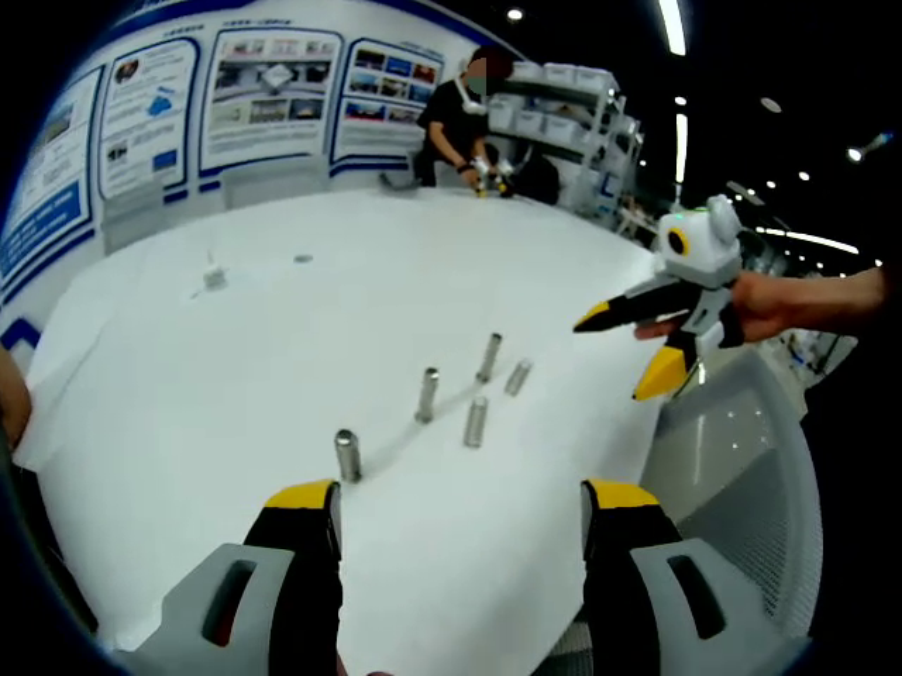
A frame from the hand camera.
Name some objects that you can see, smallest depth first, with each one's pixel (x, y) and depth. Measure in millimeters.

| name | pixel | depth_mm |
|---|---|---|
| metal cylinder | [347, 448] | 172 |
| metal cylinder | [424, 413] | 255 |
| metal cylinder | [477, 417] | 271 |
| metal cylinder | [484, 373] | 314 |
| metal cylinder | [515, 382] | 319 |
| small white plastic object | [214, 275] | 333 |
| white storage bin | [560, 131] | 1939 |
| white storage bin | [527, 123] | 2082 |
| white storage bin | [503, 109] | 2097 |

